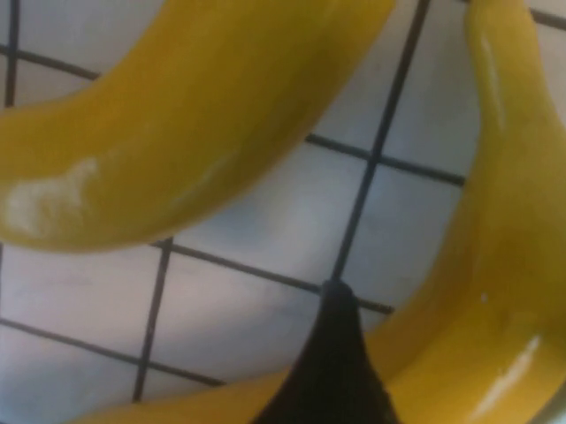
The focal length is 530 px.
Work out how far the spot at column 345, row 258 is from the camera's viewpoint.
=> 0.155 meters
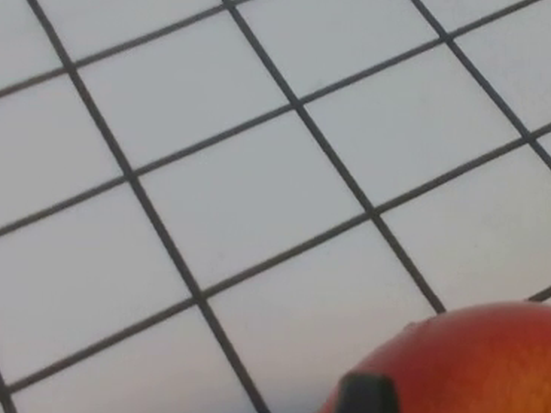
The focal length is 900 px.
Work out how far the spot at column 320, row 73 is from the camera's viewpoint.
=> 0.244 meters
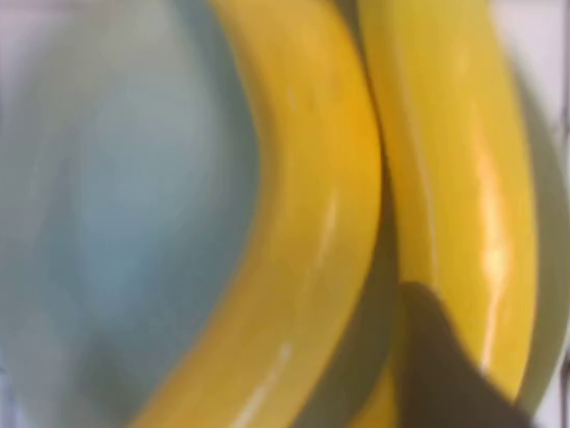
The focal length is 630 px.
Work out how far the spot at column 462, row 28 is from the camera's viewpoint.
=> 0.181 meters
